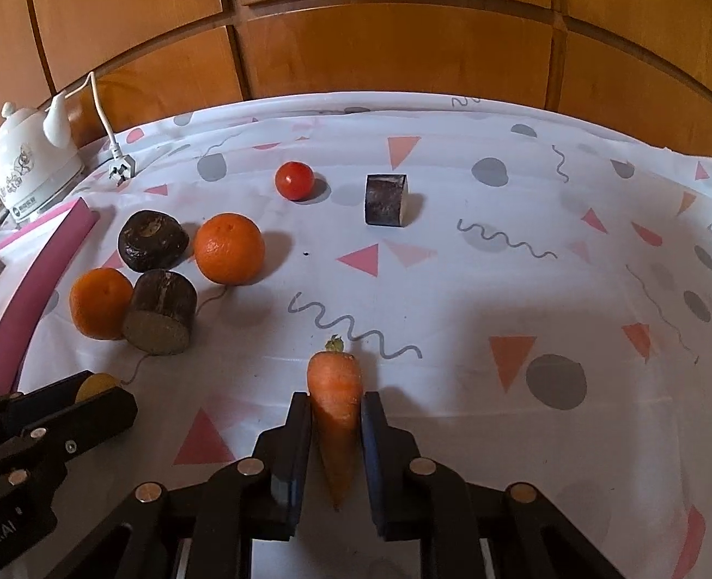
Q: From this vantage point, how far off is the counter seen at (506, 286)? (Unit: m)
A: 0.170
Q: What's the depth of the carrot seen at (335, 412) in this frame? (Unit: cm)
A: 11.1
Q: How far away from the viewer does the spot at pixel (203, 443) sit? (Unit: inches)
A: 4.5
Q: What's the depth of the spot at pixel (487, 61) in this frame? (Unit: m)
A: 0.307
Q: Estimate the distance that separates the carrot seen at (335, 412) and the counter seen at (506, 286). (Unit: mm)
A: 115
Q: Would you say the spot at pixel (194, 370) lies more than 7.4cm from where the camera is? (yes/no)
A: Yes.
